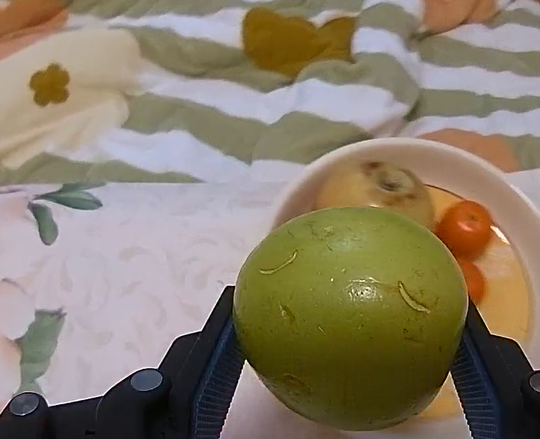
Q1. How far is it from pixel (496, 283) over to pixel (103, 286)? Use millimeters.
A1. 259 millimeters

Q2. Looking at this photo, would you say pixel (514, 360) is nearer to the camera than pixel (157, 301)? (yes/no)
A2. Yes

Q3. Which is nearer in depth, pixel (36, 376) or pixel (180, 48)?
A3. Pixel (36, 376)

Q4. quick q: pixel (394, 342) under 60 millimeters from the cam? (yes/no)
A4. No

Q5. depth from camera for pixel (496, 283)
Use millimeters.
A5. 261 millimeters

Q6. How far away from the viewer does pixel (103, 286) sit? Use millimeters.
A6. 270 millimeters

